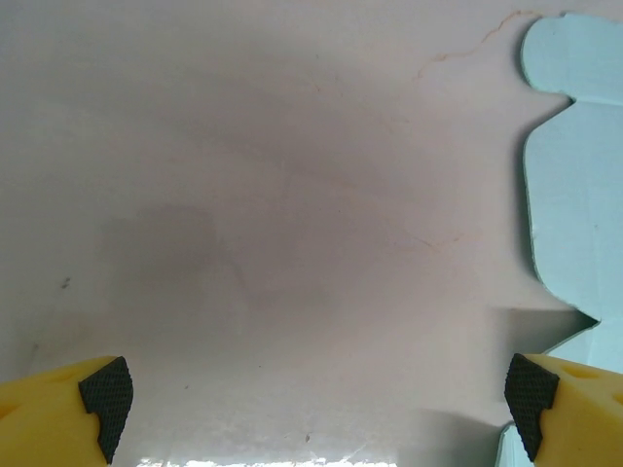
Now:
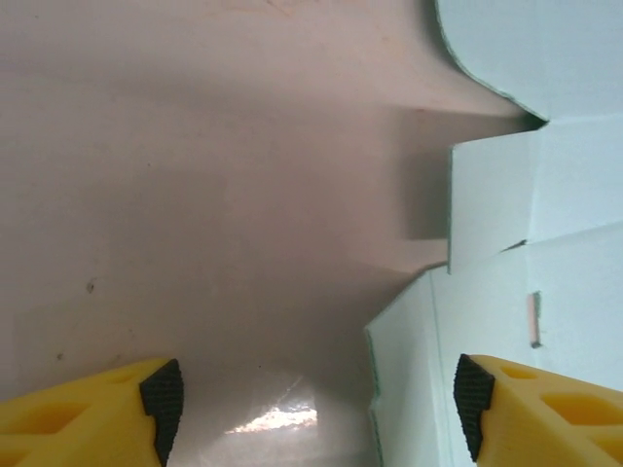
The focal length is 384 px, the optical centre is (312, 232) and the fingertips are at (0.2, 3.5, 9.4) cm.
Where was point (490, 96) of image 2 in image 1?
[560, 303]
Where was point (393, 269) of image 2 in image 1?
[487, 422]
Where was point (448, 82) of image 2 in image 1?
[531, 289]
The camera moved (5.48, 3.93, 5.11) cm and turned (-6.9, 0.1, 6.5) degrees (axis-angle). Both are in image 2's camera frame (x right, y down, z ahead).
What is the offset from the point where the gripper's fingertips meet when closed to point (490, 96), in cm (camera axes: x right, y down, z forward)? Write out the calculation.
Match in image 1: (560, 303)
Lens distortion: small
With the camera's turn undone = (560, 303) rotated by (6.9, -0.1, -6.5) degrees = (560, 228)
Disparity in y = 228 − 96 = 132 px
Pixels from centre = 228 − 232 = -4 px
Depth = (focal length × move down − pixels from centre × move ahead) / disparity = (384 × 3.93 − (-4) × 5.11) / 132 = (1509.12 − (-20.44)) / 132 = 1529.56 / 132 = 11.6 cm
Right of the camera = (x − centre x) × depth / focal length = (490 − 312) × 11.6 / 384 = 5.4 cm
Down from the camera = (y − centre y) × depth / focal length = (96 − 232) × 11.6 / 384 = -4.1 cm
Offset = (right, down, depth) − fingertips = (5.4, -4.1, 11.6) − (0.2, 3.5, 9.4) = (5.2, -7.6, 2.2) cm
Between the fingers? no
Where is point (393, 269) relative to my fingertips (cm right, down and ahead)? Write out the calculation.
Match in image 1: (487, 422)
Lens distortion: small
With the camera's turn undone = (487, 422) rotated by (6.9, -0.1, -6.5) degrees = (495, 348)
Disparity in x = 495 − 393 = 102 px
Pixels from centre = 495 − 312 = 183 px
Depth = (focal length × move right − pixels from centre × move ahead) / disparity = (384 × 5.48 − 183 × 5.11) / 102 = (2104.32 − 935.13) / 102 = 1169.19 / 102 = 11.5 cm
Right of the camera = (x − centre x) × depth / focal length = (393 − 312) × 11.5 / 384 = 2.4 cm
Down from the camera = (y − centre y) × depth / focal length = (269 − 232) × 11.5 / 384 = 1.1 cm
Offset = (right, down, depth) − fingertips = (2.4, 1.1, 11.5) − (0.2, 3.5, 9.4) = (2.2, -2.4, 2.1) cm
Between the fingers? no
